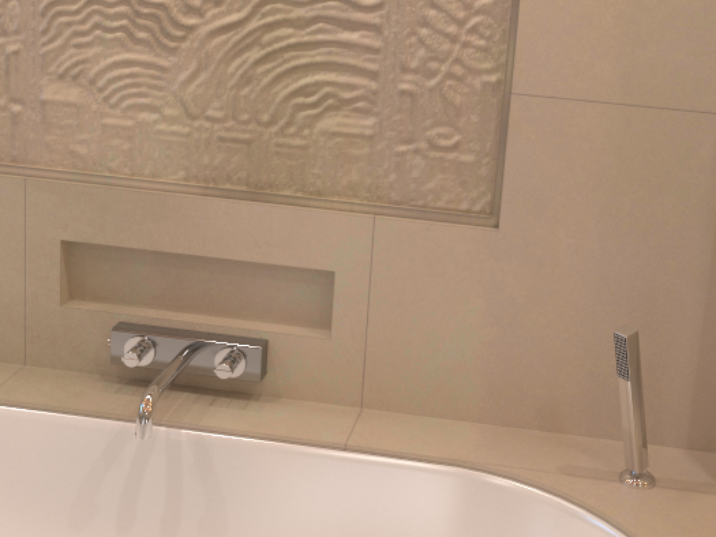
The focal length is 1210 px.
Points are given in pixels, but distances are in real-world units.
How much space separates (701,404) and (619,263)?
0.29 meters

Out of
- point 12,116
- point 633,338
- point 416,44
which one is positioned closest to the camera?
point 633,338

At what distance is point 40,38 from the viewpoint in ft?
7.09

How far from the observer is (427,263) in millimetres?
2117

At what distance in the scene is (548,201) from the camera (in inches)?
80.4

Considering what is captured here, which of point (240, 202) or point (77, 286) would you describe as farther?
point (77, 286)

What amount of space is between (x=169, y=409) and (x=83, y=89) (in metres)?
0.59

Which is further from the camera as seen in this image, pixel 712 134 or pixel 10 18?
pixel 10 18

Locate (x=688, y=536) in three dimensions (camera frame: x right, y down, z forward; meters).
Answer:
(0.50, 0.41, 1.84)

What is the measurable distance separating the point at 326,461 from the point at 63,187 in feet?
2.23

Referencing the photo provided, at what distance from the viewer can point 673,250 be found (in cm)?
203

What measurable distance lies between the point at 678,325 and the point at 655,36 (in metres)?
0.50

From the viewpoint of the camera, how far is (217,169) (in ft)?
7.11

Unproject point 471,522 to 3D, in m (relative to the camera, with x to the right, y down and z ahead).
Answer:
(0.19, 0.42, 2.03)

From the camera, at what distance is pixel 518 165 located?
2035 millimetres

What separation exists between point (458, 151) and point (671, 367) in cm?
53

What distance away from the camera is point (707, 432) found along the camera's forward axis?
83.1 inches

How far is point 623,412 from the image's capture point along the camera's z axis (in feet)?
6.38

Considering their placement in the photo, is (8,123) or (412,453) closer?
(412,453)

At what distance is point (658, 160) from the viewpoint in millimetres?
1987

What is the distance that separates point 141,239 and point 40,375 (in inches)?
12.7

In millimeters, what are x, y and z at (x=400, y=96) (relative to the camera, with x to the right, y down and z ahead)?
(73, -296, 2064)

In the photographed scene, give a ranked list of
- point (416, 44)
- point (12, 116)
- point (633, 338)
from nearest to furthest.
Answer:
point (633, 338) → point (416, 44) → point (12, 116)
